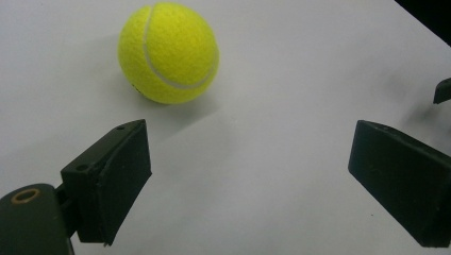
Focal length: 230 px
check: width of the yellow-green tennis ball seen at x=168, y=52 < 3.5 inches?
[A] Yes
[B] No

A

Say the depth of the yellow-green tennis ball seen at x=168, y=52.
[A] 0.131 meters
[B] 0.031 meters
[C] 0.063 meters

A

